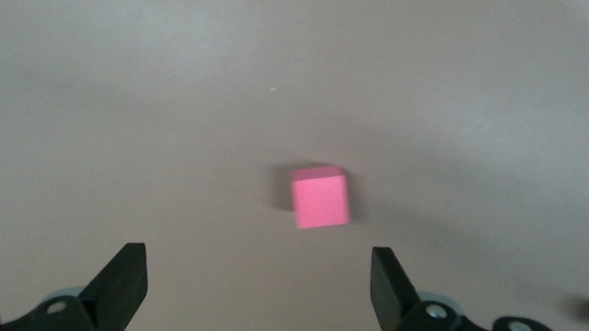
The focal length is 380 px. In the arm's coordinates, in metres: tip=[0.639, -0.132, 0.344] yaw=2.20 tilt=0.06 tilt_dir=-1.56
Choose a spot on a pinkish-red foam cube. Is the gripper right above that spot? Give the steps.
Pinkish-red foam cube: pixel (321, 195)
Going straight down, the gripper lands at: (289, 156)
Error right in the picture ≈ 0.040 m
Error up in the picture ≈ -0.039 m
Picture right, in the arm's axes = (cos(yaw), sin(yaw)) = (cos(2.20), sin(2.20)) = (-0.589, 0.808)
Picture up, in the arm's axes = (-sin(yaw), cos(yaw)) = (-0.808, -0.589)
Move = error right · picture right + error up · picture up = 0.040 · (-0.589, 0.808) + (-0.039) · (-0.808, -0.589) = (0.008, 0.055) m
Target = tip + move = (0.639, -0.132) + (0.008, 0.055) = (0.647, -0.077) m
Distance to move = √(0.008² + 0.055²) = 0.056 m
Lined up (within 0.02 m)? 0.056 ≥ 0.02, so no
